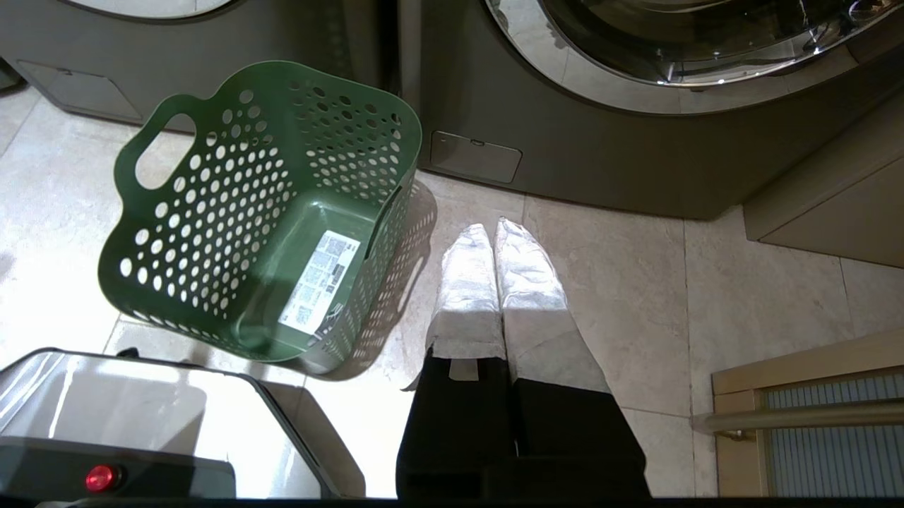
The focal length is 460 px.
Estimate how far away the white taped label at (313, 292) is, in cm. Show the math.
True size ≈ 19.1 cm
Edge pixels: (296, 328), (342, 236)
Size in pixels = sqrt((342 - 296)^2 + (328 - 236)^2) = 103 px
Distance = focal length * true size / size in pixels = 460 * 19.1 / 103 = 85.3 cm
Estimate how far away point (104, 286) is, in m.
0.49
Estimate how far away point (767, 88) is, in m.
0.58
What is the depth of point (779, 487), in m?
0.65
